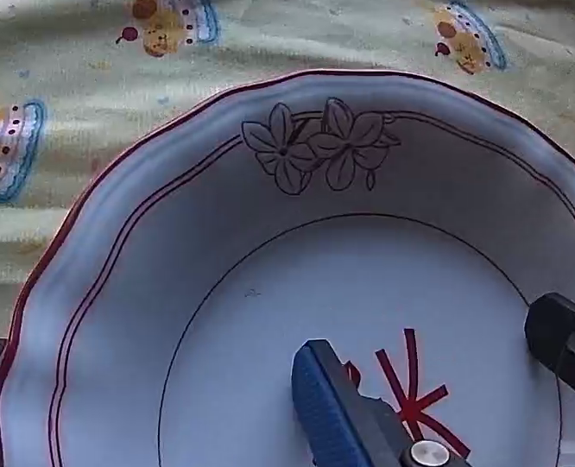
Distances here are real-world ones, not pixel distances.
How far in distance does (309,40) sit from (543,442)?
0.489 ft

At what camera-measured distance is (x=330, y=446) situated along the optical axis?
0.328 feet

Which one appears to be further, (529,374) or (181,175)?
(529,374)

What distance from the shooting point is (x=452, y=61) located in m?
0.19

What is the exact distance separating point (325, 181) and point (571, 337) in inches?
3.06

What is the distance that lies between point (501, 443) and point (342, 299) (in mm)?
63

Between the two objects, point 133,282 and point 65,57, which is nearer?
point 133,282

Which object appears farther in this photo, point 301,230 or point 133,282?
point 301,230

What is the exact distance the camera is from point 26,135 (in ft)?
0.48

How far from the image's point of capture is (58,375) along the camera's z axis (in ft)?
0.31

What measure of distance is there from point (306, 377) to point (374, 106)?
0.07 metres

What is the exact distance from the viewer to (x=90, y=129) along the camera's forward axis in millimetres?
150

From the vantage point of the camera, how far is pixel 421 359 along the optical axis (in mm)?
136

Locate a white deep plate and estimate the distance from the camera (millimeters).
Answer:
(236, 384), 125 millimeters

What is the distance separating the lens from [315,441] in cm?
10.9

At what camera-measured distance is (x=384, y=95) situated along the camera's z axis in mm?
131

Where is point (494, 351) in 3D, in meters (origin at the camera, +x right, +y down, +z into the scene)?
(0.060, 0.033, 0.141)

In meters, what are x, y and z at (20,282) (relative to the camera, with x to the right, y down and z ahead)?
(-0.072, 0.014, 0.131)
